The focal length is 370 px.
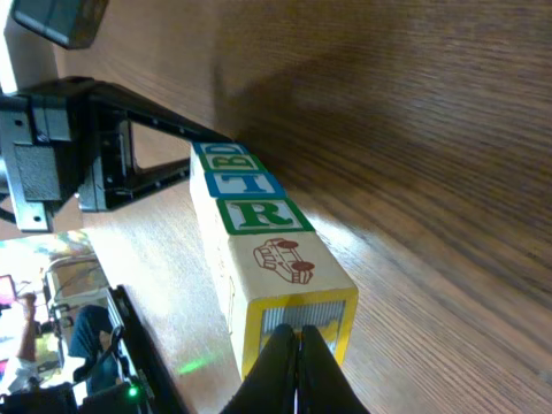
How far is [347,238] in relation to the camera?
16.3 centimetres

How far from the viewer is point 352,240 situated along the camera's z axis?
0.160m

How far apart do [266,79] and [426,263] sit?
4.86 inches

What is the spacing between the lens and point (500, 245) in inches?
4.28

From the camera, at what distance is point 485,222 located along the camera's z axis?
112 mm

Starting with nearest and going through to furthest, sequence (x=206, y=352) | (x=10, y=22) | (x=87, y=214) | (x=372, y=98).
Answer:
(x=372, y=98) → (x=10, y=22) → (x=206, y=352) → (x=87, y=214)

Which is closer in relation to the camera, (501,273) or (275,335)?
(275,335)

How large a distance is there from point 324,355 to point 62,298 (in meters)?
2.353

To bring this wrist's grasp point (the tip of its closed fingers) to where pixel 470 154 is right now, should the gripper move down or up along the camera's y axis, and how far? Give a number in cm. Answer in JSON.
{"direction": "up", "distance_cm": 5.1}

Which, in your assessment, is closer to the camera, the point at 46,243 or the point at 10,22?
the point at 10,22

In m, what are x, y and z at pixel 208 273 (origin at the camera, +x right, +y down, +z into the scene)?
(-0.052, 0.052, 0.296)

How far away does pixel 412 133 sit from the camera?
129 mm

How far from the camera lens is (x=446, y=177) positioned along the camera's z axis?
120 millimetres

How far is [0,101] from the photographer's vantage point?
0.161 m

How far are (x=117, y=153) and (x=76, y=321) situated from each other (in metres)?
2.108

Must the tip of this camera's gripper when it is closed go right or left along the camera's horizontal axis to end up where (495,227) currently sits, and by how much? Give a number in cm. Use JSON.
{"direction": "right", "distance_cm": 6.2}

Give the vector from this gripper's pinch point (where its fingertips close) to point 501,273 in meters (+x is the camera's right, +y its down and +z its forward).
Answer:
(0.064, -0.014, 0.015)

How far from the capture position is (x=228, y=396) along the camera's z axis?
0.991 feet

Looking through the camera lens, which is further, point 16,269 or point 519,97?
point 16,269

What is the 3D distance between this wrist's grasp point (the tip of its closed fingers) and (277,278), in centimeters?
1.7

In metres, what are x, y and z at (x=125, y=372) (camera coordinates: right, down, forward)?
(-0.192, 0.212, 0.487)

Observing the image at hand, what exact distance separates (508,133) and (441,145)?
0.021m

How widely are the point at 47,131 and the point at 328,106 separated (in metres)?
0.124

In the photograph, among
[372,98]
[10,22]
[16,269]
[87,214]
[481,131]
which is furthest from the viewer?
[16,269]

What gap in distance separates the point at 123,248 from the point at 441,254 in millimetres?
493

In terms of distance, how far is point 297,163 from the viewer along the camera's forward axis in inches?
7.28

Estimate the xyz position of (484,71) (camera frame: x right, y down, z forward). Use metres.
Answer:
(0.061, -0.040, 0.105)
